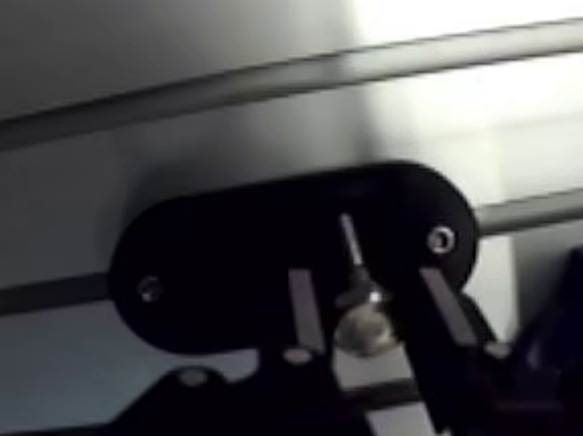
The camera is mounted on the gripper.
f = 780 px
So how far away from us is the small metal bolt at [360, 317] in this picture? Roughly is fine. Write numbers in words.
=> seven inches
What's the spatial distance between the small metal bolt at [360, 317] and point [496, 189]? Roughly is fine. Write numbers in words.
=> three inches
Find the real distance, not the image one, between point [39, 11] and point [271, 159]. Roughly is fine. Write numbers in words.
=> three inches
Would you say the black oval holder at [224, 256] lies more than 4 inches from where the camera is?
=> yes
what's the real distance the black oval holder at [224, 256] to point [567, 90]
Roughly is fine. Write numbers in words.
=> four inches
How much distance lies between point [15, 307] and point [549, 35], point to point? Roughly is fine. Write numbers in words.
=> seven inches
Depth estimate for point [39, 11], please. Roughly is fine. Write numbers in words.
=> eight inches
